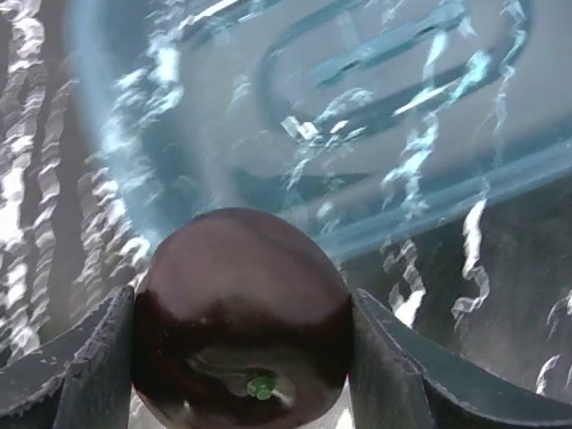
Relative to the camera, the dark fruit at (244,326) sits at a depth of 0.120m.
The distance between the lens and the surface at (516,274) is 0.318m.
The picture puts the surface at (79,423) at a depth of 0.079m.
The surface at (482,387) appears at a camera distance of 0.081m.
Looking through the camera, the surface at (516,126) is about 0.330m away.
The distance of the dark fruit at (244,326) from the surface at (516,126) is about 0.270m.
